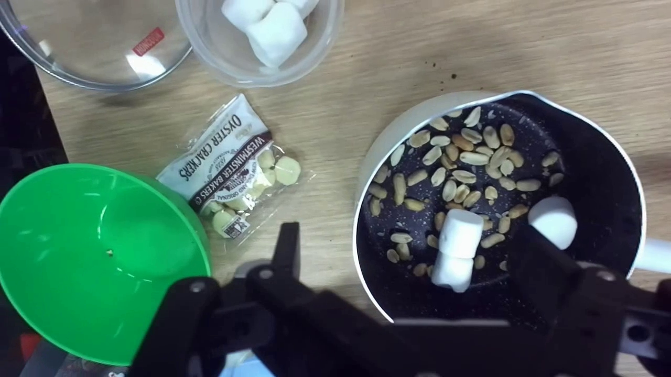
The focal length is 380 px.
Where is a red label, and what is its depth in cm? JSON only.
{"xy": [154, 37], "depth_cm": 26.2}
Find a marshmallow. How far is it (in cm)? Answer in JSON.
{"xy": [278, 33], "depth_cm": 22.4}
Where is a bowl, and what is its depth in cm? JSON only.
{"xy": [103, 237], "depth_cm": 32.4}
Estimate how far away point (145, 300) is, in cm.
32.5
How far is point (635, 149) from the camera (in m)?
0.27
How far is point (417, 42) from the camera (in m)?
0.27
